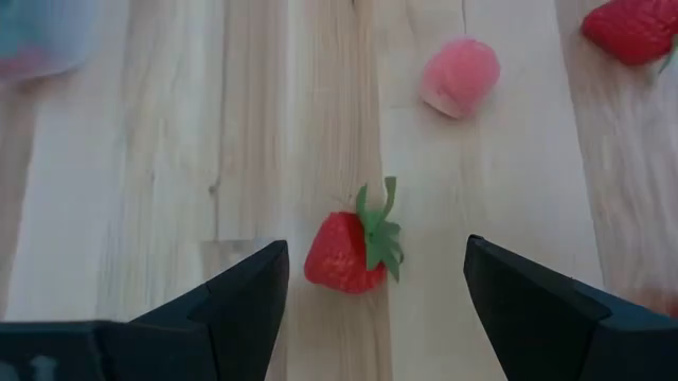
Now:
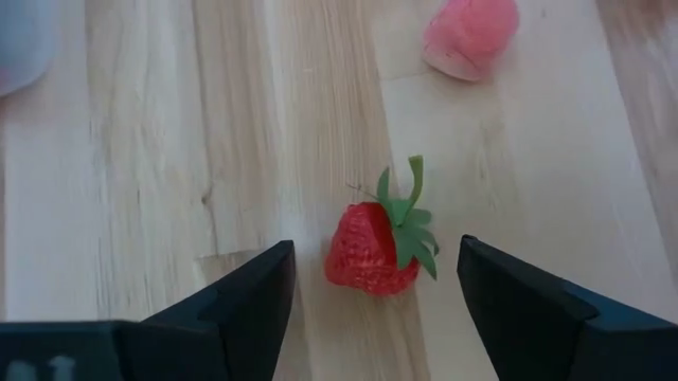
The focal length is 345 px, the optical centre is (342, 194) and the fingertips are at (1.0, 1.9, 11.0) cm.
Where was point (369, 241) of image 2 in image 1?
[343, 244]
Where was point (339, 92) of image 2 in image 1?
[343, 112]
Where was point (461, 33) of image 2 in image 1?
[449, 77]
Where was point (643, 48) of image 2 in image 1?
[601, 110]
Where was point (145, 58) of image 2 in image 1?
[177, 60]
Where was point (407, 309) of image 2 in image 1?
[378, 308]
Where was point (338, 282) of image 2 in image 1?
[314, 279]
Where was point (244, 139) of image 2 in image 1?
[254, 141]
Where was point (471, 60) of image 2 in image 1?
[457, 101]
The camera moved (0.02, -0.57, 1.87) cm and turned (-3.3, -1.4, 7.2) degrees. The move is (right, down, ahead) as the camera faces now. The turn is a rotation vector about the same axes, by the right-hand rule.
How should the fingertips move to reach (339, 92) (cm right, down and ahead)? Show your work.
Same point in image 1: (343, 112)
Lens distortion: small
Corrected for the turn = (343, 112) rotated by (3.3, 1.4, -7.2) degrees = (340, 91)
Shift in x = 340 - 339 = 1 px, too small to triangulate
Depth ≈ 14.2 cm
Right of the camera = (x - centre x) × depth / focal length = (339 - 342) × 14.2 / 345 = -0.1 cm
Down from the camera = (y - centre y) × depth / focal length = (92 - 194) × 14.2 / 345 = -4.2 cm
From the fingertips = (right, down, depth) - fingertips = (-0.1, -4.2, 14.2) - (1.0, 1.9, 11.0) = (-1.1, -6.1, 3.2) cm
If I closed now, would that point be between the fingertips? no
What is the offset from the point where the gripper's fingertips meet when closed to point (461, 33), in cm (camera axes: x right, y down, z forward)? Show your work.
Same point in image 1: (449, 77)
Lens distortion: small
Corrected for the turn = (449, 77) rotated by (3.3, 1.4, -7.2) degrees = (444, 40)
Shift in x = 444 - 461 = -17 px
Pixels from centre = 444 - 342 = 102 px
Depth = (focal length × move right - pixels from centre × move ahead) / shift = (345 × 0.02 - 102 × 1.87) / (-17) = (6.9 - 190.74) / (-17) = -183.84 / (-17) = 10.8 cm
Right of the camera = (x - centre x) × depth / focal length = (461 - 342) × 10.8 / 345 = 3.7 cm
Down from the camera = (y - centre y) × depth / focal length = (33 - 194) × 10.8 / 345 = -5.0 cm
From the fingertips = (right, down, depth) - fingertips = (3.7, -5.0, 10.8) - (1.0, 1.9, 11.0) = (2.7, -6.9, -0.2) cm
If I closed now, would that point be between the fingertips? no
